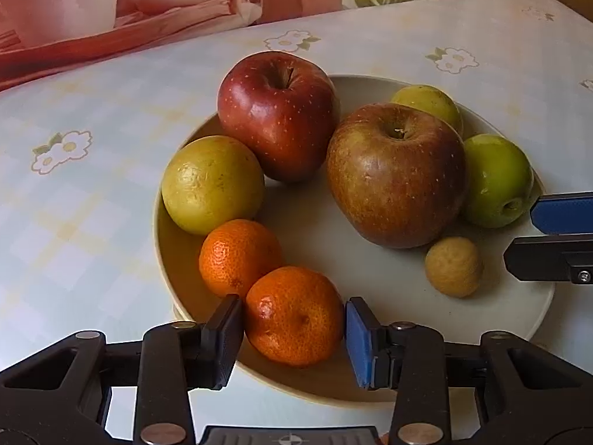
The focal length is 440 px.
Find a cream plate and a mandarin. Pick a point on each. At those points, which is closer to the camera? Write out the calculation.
Cream plate: pixel (304, 216), depth ≈ 22.0 cm
Mandarin: pixel (240, 251), depth ≈ 16.9 cm
Compare the depths: 16.9 < 22.0
Answer: mandarin
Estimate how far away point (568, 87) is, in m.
0.313
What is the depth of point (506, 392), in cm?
6.6
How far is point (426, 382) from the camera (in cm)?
7.6
